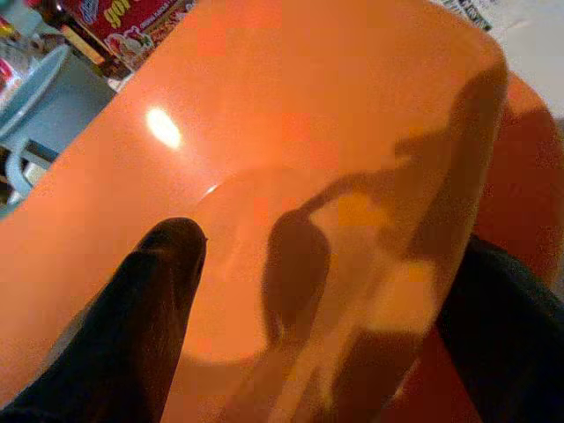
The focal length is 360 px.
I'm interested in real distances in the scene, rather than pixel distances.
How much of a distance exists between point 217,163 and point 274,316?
0.271 feet

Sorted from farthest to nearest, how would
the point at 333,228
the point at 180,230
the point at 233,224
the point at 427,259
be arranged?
the point at 233,224 → the point at 333,228 → the point at 180,230 → the point at 427,259

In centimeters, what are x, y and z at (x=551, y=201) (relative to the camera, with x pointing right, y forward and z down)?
(5.4, 7.2, -0.1)

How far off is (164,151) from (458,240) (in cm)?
14.8

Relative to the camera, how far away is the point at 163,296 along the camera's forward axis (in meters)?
0.071

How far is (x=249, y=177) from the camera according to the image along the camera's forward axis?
167 mm

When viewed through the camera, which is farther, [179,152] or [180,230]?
[179,152]

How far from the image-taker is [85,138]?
0.556ft

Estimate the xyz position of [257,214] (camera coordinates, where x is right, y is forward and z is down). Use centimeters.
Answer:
(-1.0, 15.4, 0.3)

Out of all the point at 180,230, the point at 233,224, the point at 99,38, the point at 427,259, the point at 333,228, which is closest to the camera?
the point at 427,259

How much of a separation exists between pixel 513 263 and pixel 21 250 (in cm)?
19.1

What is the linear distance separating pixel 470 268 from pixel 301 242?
7.2cm

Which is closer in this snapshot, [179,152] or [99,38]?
[179,152]

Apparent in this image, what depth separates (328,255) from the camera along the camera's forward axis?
0.413ft

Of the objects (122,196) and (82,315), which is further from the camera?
(122,196)

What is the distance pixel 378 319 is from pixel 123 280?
4.6 cm

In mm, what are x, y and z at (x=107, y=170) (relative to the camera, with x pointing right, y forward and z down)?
(-86, 174, -18)

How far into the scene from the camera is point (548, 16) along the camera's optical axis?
139mm

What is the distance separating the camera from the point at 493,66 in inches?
2.79

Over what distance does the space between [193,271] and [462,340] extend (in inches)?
2.52

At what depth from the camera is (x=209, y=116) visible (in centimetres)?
17.0

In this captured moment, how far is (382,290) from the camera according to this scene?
2.46 inches

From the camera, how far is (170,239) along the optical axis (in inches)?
3.25
